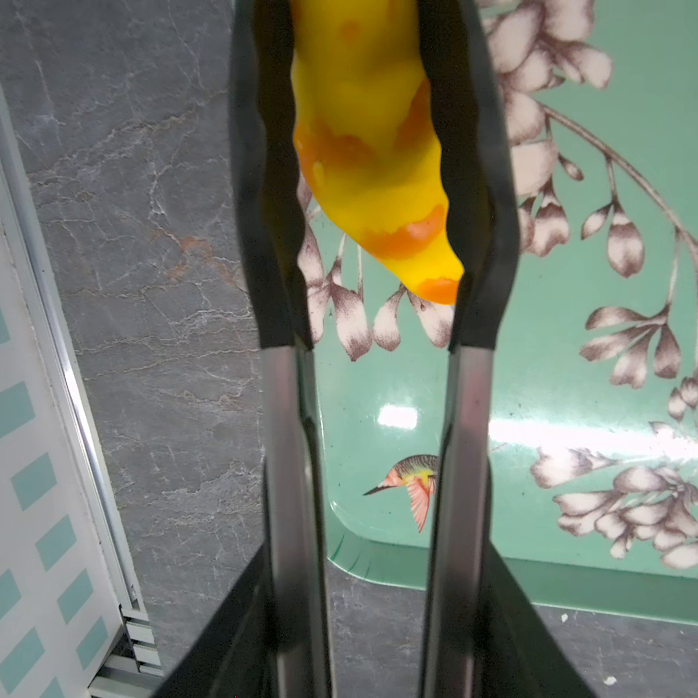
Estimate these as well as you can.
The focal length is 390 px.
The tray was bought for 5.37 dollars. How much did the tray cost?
5.37 dollars

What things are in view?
A gripper with black tips, a yellow and orange object, a green tray with flowers and a bird on it, a grey marbled surface, and a white and teal checked surface with a metallic edge.

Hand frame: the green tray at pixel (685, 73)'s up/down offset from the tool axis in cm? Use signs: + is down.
-10.4

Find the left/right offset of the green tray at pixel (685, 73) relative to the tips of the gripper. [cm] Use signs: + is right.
+11.0

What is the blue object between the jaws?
It isn't blue; it's a yellow and orange object.

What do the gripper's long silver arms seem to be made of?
Metal

